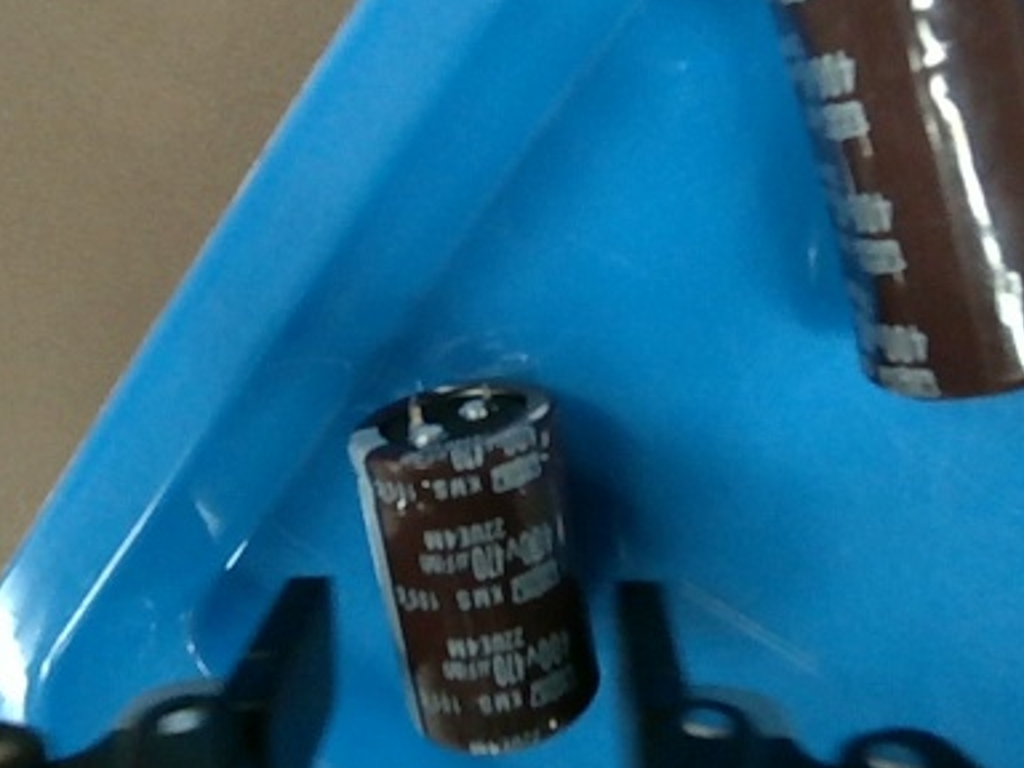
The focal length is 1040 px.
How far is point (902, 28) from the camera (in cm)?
10.9
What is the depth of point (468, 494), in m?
0.131
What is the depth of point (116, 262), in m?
0.170
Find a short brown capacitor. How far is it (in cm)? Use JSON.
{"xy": [476, 566], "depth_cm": 13.3}
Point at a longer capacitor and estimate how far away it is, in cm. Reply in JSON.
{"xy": [921, 113], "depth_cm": 11.0}
